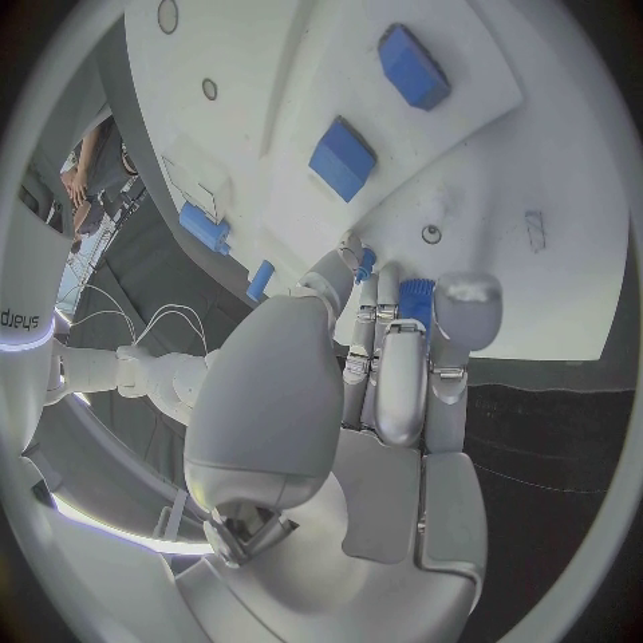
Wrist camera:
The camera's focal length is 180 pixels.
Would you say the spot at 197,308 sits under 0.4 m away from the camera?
no
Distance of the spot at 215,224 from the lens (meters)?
approximately 0.177 m
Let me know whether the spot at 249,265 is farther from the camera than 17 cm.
yes
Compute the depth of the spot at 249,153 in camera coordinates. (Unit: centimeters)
approximately 8.7 cm
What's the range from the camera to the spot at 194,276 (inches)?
approximately 39.0 in
